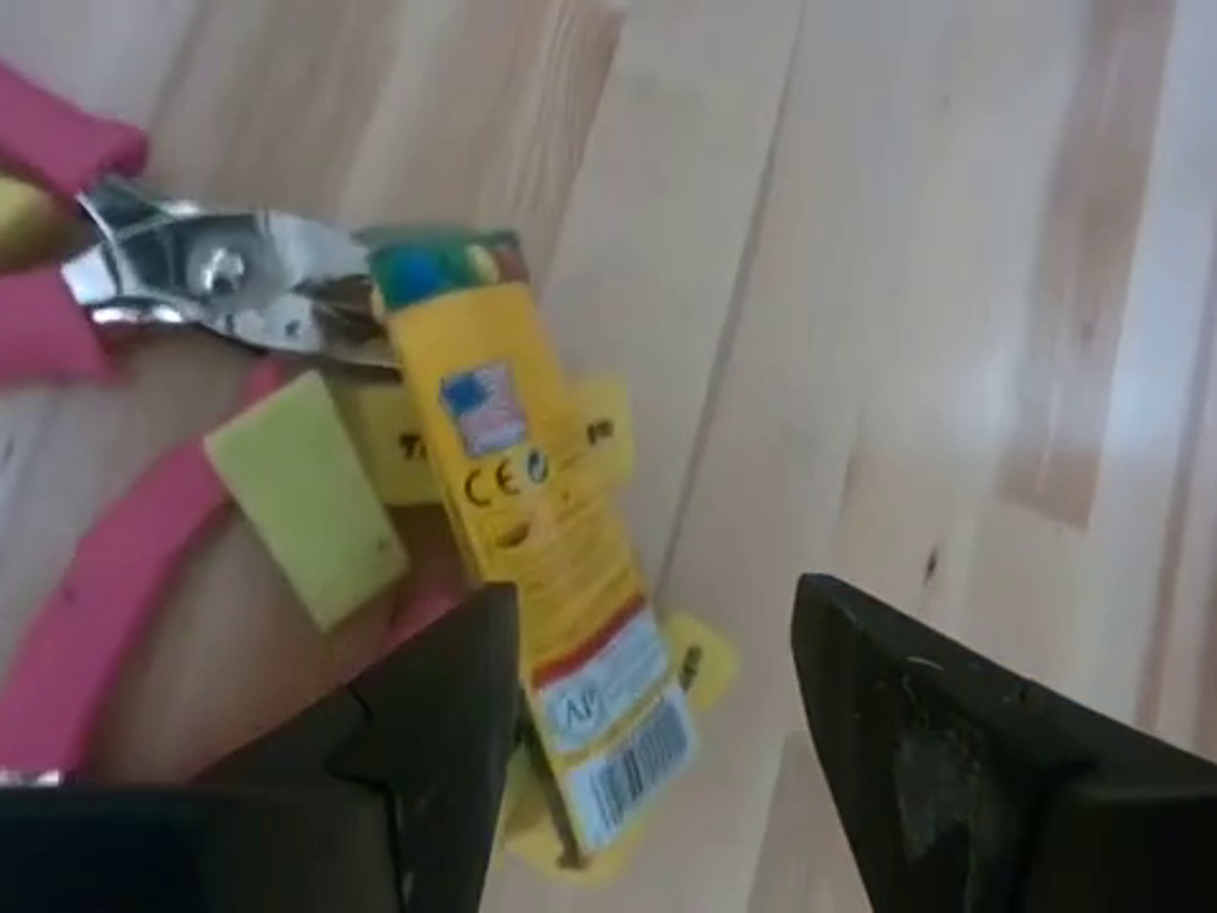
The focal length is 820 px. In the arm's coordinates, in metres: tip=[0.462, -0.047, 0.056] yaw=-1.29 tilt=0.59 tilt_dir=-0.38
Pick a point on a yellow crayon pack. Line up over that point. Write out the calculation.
Yellow crayon pack: at (531, 508)
Where the gripper would land: (574, 595)
Offset right in the image ≈ -0.008 m
Offset up in the image ≈ 0.015 m
Image right, in the arm's axes = (cos(yaw), sin(yaw)) = (cos(-1.29), sin(-1.29)) = (0.277, -0.961)
Image up, in the arm's axes = (-sin(yaw), cos(yaw)) = (0.961, 0.277)
Move = offset right * image right + offset up * image up = -0.008 * (0.277, -0.961) + 0.015 * (0.961, 0.277) = (0.012, 0.012) m
Goal = tip + move = (0.462, -0.047) + (0.012, 0.012) = (0.474, -0.035) m
Length of the move = sqrt(0.012^2 + 0.012^2) = 0.017 m
Already lined up (within 0.02 m)? 0.017 < 0.02, so yes
